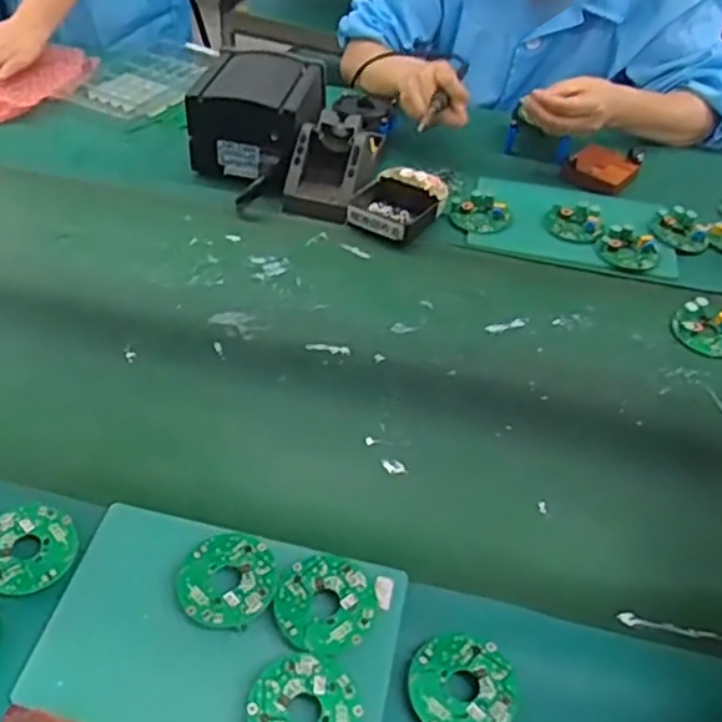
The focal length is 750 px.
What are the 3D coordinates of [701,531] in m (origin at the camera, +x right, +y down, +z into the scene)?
(0.252, 0.127, 0.569)

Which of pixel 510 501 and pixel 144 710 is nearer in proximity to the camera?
pixel 144 710

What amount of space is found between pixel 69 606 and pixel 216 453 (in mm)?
171

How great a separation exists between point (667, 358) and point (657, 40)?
525 millimetres

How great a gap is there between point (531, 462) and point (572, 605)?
0.118 metres

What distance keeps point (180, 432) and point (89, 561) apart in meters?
0.146

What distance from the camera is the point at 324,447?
614 mm

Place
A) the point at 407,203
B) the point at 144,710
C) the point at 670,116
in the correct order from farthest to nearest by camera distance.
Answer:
the point at 670,116
the point at 407,203
the point at 144,710

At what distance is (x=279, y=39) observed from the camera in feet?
7.012

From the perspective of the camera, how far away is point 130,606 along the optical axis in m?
0.488

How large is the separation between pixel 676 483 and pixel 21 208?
700 millimetres

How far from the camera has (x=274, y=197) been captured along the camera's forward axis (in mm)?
812

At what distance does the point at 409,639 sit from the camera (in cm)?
49.0

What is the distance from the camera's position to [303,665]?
1.498 ft

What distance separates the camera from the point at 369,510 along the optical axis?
22.96 inches

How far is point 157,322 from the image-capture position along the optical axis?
2.260 feet

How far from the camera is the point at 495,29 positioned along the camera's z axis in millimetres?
1044

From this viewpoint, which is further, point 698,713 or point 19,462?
point 19,462

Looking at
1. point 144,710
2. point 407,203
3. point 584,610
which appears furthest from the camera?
point 407,203

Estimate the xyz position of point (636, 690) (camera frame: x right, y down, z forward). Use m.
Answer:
(0.173, 0.207, 0.482)

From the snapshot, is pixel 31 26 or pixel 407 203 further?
pixel 31 26

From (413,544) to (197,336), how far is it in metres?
0.274

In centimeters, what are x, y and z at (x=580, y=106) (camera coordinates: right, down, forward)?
(24.0, -27.8, 83.0)
